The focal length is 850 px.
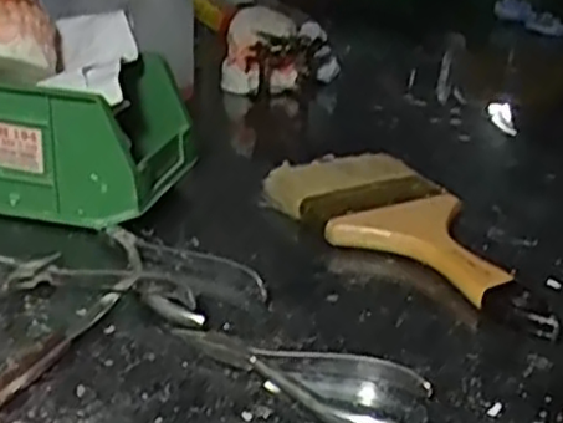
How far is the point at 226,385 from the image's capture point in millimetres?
388

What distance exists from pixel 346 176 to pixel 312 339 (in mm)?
185

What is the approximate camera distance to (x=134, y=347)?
0.413 metres

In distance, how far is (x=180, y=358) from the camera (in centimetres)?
40.3

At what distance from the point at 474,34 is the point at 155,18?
2.453ft

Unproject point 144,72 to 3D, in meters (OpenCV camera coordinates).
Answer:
(-0.091, -0.092, 0.575)

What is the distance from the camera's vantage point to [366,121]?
2.552 feet

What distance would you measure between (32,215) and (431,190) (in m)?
0.258

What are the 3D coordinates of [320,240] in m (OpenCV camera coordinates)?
(0.024, 0.018, 0.527)

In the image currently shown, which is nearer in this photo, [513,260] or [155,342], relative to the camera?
[155,342]

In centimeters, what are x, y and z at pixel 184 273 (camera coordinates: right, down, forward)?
(-5.6, 3.5, 48.9)

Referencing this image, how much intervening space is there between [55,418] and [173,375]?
5.7cm

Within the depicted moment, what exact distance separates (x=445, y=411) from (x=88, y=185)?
0.854 feet

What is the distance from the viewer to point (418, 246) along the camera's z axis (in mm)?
499

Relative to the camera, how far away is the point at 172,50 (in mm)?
739

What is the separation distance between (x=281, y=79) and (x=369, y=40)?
0.787 meters

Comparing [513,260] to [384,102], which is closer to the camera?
[513,260]

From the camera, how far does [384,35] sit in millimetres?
1529

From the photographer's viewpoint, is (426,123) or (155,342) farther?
(426,123)

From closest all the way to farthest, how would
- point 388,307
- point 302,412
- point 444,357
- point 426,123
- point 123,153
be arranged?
point 302,412 → point 444,357 → point 388,307 → point 123,153 → point 426,123

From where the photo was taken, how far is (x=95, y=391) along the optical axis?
38.0 cm

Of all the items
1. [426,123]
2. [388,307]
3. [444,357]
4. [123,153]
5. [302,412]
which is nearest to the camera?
[302,412]

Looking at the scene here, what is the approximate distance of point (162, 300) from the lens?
1.416 feet
